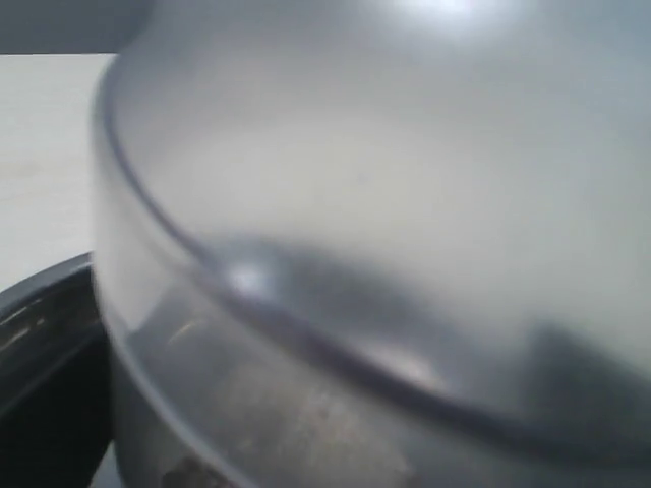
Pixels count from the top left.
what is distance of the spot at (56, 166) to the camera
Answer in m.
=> 0.298 m or so.
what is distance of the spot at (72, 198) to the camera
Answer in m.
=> 0.277 m or so.
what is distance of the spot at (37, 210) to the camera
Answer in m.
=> 0.263 m or so.
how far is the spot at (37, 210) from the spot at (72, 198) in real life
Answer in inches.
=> approx 0.8 in
